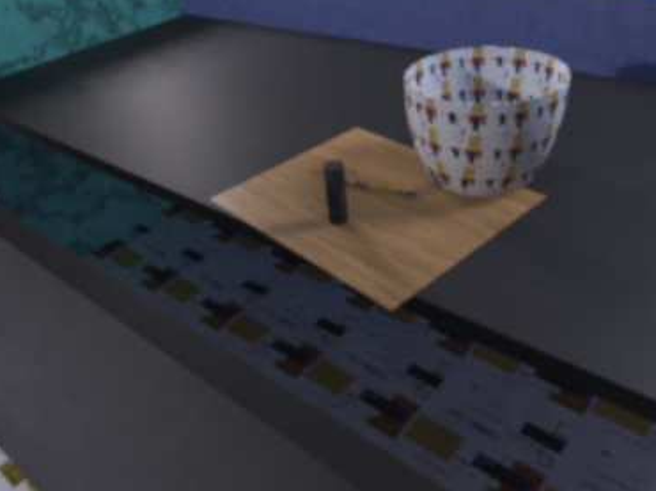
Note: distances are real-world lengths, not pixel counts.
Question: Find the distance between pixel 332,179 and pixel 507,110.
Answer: around 24cm

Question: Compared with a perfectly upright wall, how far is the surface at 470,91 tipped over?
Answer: around 9°

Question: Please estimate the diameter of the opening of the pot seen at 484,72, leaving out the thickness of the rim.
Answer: around 22cm

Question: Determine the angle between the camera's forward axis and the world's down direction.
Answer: around 54°

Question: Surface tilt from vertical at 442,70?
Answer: around 3°

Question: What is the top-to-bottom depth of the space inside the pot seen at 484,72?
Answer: around 15cm

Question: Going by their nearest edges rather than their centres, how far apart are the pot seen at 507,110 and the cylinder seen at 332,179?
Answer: around 13cm

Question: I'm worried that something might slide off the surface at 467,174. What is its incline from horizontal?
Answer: around 73°

